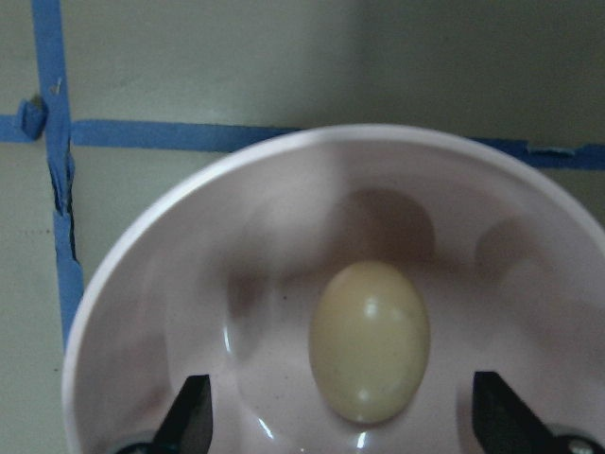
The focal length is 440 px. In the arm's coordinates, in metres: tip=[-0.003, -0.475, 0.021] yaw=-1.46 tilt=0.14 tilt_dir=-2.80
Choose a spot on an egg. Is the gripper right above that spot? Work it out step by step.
Egg: at (369, 340)
Where the gripper would land: (338, 385)
Error right in the picture: about 0.009 m
Error up in the picture: about 0.024 m
Picture right, in the arm's axes = (cos(yaw), sin(yaw)) = (cos(-1.46), sin(-1.46)) = (0.111, -0.994)
Picture up, in the arm's axes = (-sin(yaw), cos(yaw)) = (0.994, 0.111)
Move = error right * picture right + error up * picture up = 0.009 * (0.111, -0.994) + 0.024 * (0.994, 0.111) = (0.025, -0.006) m
New position = tip + move = (-0.003, -0.475) + (0.025, -0.006) = (0.022, -0.481) m
Distance to move = sqrt(0.025^2 + (-0.006)^2) = 0.026 m
Lined up (within 0.02 m)? 0.026 >= 0.02, so no
